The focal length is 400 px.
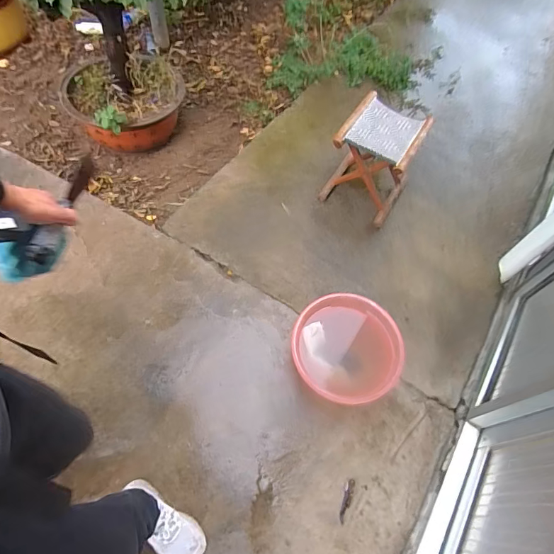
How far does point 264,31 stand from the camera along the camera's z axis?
207.9 centimetres

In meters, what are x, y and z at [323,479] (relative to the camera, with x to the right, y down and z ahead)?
(0.128, 0.558, 1.111)

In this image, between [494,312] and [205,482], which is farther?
[494,312]

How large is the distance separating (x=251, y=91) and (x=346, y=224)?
2.883 ft

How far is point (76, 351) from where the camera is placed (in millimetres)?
1222

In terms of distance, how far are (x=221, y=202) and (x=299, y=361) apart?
70.7cm

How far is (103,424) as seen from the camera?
1.14m

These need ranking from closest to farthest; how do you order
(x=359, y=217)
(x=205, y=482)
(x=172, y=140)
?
(x=205, y=482), (x=359, y=217), (x=172, y=140)

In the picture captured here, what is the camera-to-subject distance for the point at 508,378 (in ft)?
3.73

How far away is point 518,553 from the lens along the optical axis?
0.78 metres

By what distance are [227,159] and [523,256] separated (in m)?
1.17

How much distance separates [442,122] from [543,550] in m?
1.67

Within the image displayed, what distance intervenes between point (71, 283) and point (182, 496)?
0.74 m

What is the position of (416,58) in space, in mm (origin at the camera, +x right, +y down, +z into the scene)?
(711, -1117, 2058)

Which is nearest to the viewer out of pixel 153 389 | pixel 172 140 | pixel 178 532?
pixel 178 532

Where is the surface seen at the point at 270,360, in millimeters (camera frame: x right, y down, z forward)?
(-21, 259, 1253)

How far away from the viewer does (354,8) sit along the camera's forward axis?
7.400 feet

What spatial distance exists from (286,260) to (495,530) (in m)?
0.94

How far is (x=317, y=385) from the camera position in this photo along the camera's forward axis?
114.6 cm

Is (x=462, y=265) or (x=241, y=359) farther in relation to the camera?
(x=462, y=265)

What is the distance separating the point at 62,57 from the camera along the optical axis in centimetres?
188.6

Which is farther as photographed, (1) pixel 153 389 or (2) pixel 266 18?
(2) pixel 266 18

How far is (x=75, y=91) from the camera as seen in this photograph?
63.24 inches
